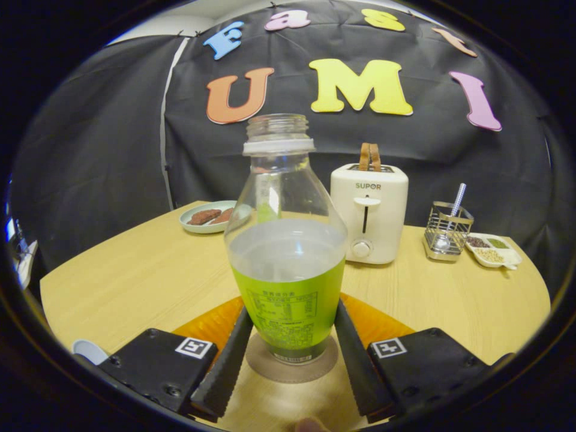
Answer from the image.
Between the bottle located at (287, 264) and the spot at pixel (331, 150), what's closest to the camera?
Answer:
The closer one is the bottle located at (287, 264).
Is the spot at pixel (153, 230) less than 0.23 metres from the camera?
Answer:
no
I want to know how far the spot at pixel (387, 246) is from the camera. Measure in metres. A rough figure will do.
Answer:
The camera is 0.27 metres from the spot at pixel (387, 246).
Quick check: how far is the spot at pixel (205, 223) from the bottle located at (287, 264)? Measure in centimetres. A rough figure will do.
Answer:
I'd say 47 centimetres.
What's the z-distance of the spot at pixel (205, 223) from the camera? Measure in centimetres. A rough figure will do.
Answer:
About 49 centimetres.
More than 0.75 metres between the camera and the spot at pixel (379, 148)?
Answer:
no
